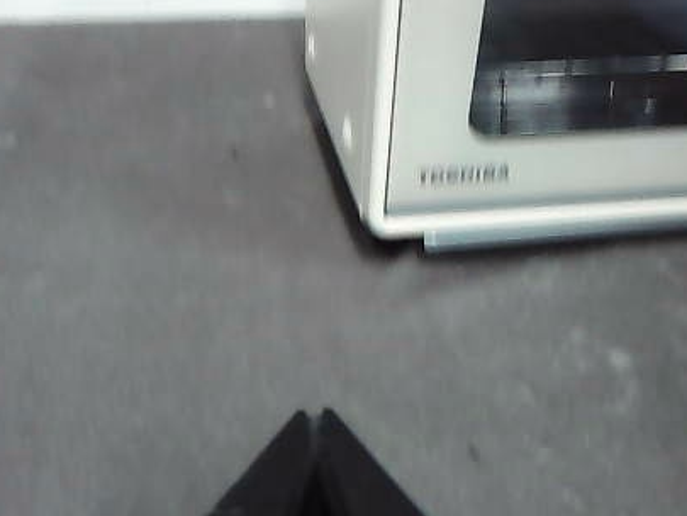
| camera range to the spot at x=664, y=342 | 0.336 m. |
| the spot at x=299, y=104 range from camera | 0.536 m. |
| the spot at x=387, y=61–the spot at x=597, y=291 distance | 0.150 m. |
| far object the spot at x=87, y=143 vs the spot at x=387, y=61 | The spot at x=87, y=143. |
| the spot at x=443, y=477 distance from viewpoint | 0.269 m. |
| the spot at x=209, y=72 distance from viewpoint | 0.582 m. |
